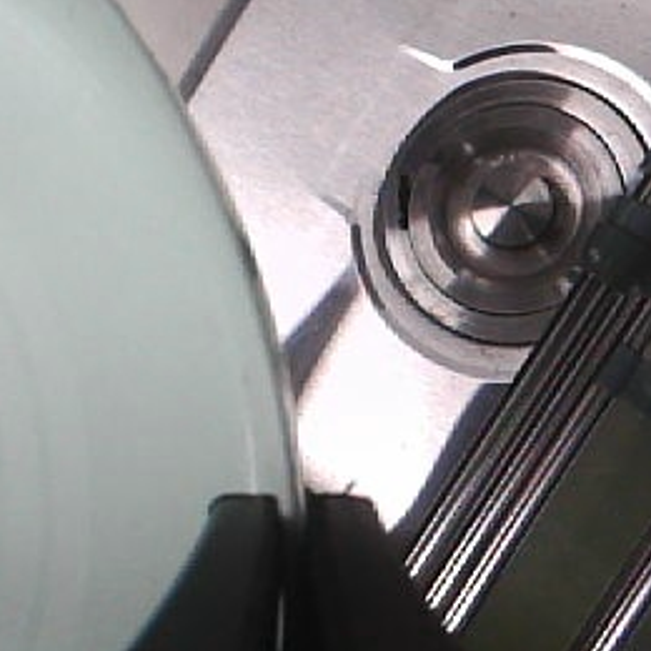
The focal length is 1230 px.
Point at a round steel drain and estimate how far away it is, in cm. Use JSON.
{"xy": [494, 191], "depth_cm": 50.7}
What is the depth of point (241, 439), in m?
0.133
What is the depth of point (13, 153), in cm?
14.9
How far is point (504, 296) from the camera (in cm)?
49.8
